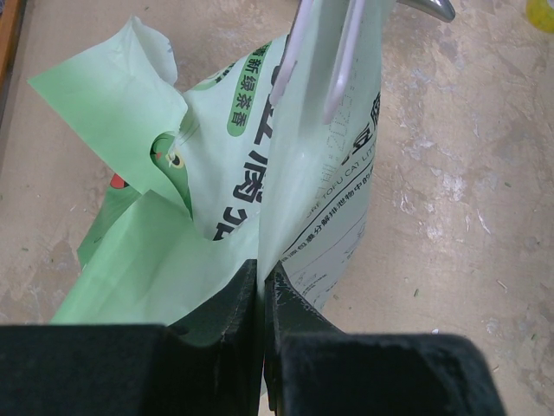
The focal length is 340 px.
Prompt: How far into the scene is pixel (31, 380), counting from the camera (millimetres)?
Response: 31 millimetres

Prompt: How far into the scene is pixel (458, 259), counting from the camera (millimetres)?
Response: 282 millimetres

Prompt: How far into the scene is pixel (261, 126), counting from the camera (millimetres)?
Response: 176 millimetres

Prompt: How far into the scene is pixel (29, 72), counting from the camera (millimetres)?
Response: 338 millimetres

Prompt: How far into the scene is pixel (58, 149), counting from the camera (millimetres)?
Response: 324 millimetres

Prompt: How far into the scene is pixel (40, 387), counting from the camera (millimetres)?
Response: 30 millimetres

